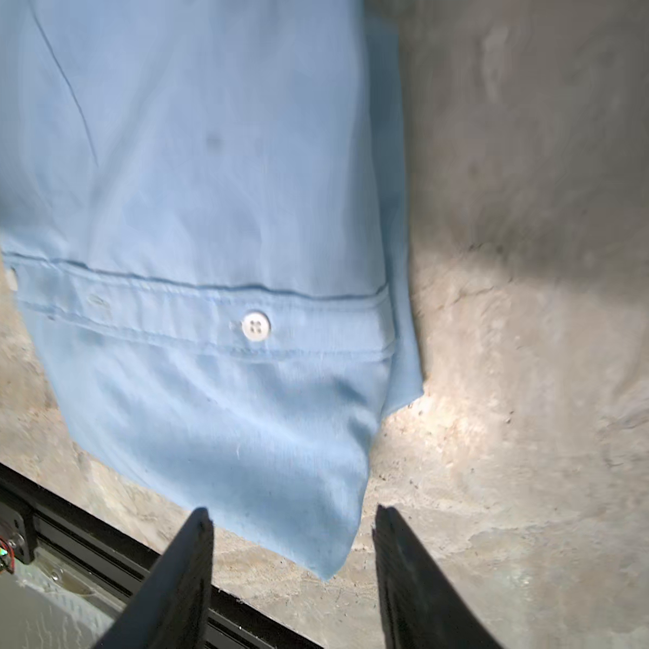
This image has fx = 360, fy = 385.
**Question:** Should you shift left or right to be lined up with the blue cloth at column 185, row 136?
**Answer:** left

**Question:** Forward distance along the tool axis, fingertips to the blue cloth (centimeters)? Number only.
**Answer:** 8.3

